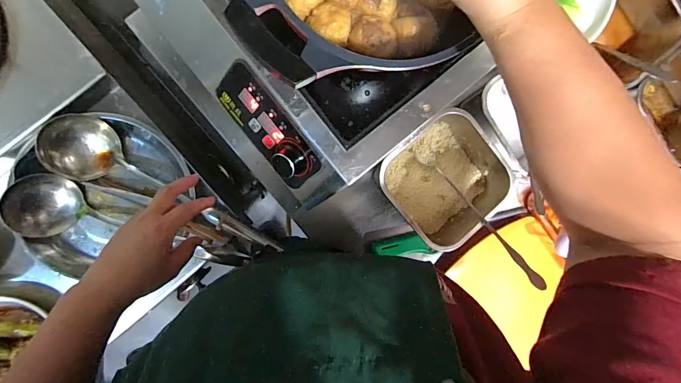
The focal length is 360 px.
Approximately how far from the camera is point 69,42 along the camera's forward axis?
0.484 metres

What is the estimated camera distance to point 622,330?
0.228 metres

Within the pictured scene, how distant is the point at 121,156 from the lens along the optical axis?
0.552 m

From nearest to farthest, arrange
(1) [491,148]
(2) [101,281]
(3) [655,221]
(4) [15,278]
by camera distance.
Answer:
1. (3) [655,221]
2. (2) [101,281]
3. (1) [491,148]
4. (4) [15,278]

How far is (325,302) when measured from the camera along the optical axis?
0.955ft

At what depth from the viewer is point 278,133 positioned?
448mm

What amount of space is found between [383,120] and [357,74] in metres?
0.062

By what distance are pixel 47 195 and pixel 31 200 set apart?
0.73 inches

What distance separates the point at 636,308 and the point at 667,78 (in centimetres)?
43.2

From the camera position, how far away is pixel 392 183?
1.736 ft

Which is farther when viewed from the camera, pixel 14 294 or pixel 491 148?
pixel 14 294

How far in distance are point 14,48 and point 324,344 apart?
56.9cm

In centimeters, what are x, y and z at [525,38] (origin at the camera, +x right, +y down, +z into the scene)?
(13.5, -11.1, 26.4)

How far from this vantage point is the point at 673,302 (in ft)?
0.749

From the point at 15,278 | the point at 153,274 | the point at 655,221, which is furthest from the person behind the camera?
the point at 15,278

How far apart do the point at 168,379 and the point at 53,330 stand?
0.511ft

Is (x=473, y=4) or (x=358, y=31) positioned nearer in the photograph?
(x=473, y=4)

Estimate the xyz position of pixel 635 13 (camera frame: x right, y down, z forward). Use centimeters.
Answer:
(46.3, -27.9, 56.6)

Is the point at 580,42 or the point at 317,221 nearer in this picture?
the point at 580,42

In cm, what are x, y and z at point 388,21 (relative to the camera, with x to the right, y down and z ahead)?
(5.2, -18.5, 39.4)

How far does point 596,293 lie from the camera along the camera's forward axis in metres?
0.251

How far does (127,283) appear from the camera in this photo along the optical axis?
0.341 m

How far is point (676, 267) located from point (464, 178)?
0.313 meters
